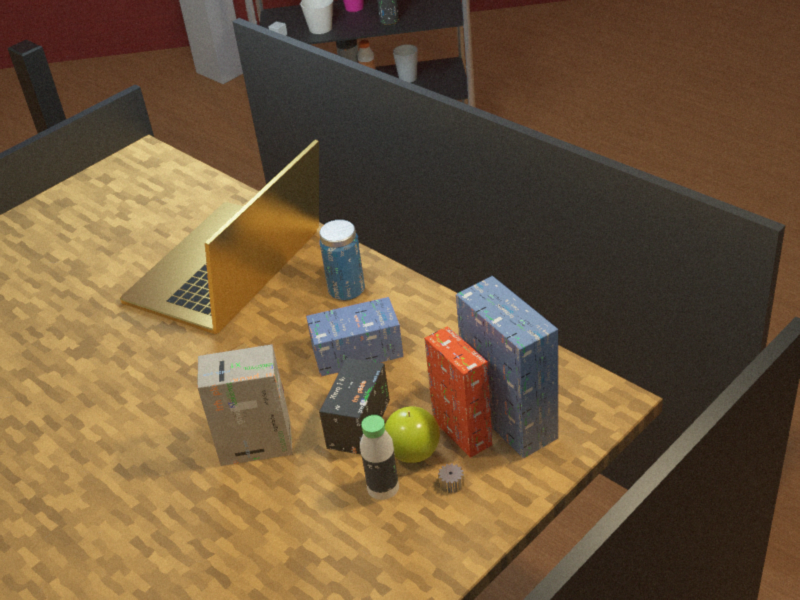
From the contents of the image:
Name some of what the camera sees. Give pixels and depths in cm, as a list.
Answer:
- box (355, 335): 168.9 cm

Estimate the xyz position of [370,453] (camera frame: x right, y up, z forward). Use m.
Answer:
(-0.039, -0.205, 1.465)

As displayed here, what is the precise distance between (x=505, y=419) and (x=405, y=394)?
190 millimetres

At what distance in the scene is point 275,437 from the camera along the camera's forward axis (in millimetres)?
1576

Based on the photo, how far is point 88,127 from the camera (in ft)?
7.35

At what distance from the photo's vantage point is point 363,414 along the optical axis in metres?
1.55

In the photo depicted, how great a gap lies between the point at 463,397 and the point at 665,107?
2238 millimetres

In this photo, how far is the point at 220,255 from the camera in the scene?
173.0 cm

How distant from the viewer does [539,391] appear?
1.49 meters

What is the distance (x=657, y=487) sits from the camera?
1191mm

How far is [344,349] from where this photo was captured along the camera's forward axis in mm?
1701

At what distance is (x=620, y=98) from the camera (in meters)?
3.53

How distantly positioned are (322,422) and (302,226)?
500 millimetres

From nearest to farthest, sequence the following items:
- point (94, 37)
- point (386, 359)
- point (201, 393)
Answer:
point (201, 393), point (386, 359), point (94, 37)

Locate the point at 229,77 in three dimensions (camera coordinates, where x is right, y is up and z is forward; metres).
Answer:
(-0.602, 0.786, 3.869)

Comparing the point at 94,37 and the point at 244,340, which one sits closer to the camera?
the point at 244,340

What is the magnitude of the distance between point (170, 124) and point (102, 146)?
4.703 ft

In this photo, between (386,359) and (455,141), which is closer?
(386,359)
